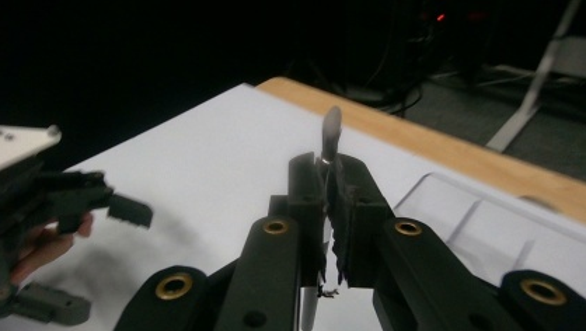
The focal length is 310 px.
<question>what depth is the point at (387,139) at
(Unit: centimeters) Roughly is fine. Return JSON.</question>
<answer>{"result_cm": 50}</answer>
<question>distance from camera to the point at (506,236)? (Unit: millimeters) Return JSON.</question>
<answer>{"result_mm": 239}</answer>
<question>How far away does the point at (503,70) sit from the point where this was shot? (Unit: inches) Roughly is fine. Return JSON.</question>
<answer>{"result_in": 77}</answer>
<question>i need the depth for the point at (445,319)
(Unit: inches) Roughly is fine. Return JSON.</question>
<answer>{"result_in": 2}</answer>
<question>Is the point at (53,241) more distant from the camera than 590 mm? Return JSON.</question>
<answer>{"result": false}</answer>
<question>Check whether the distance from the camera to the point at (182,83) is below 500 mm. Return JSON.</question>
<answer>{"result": false}</answer>
